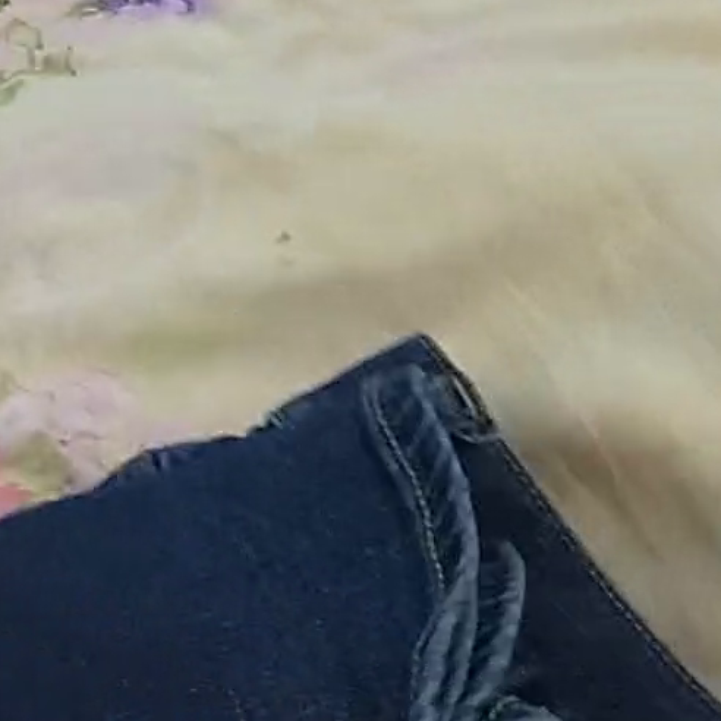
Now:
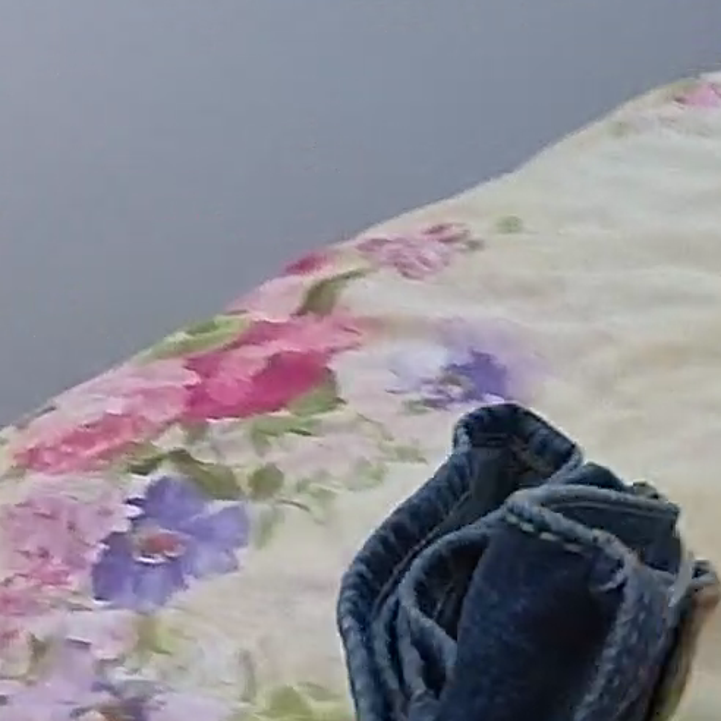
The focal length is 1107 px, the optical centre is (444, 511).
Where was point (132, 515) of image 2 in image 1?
out of view
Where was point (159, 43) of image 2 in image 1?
out of view
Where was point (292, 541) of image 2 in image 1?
out of view
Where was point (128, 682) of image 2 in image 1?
out of view
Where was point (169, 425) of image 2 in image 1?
out of view
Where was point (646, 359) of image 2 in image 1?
out of view
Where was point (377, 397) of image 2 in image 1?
out of view
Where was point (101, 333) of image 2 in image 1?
out of view
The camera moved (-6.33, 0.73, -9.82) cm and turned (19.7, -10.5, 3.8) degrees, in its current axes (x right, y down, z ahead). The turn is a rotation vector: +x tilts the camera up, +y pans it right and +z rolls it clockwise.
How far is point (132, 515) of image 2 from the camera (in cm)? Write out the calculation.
Match in image 1: out of view, so can't triangulate
Estimated depth ≈ 60.7 cm
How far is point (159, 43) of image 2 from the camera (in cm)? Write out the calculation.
Match in image 1: out of view, so can't triangulate
Estimated depth ≈ 158.1 cm
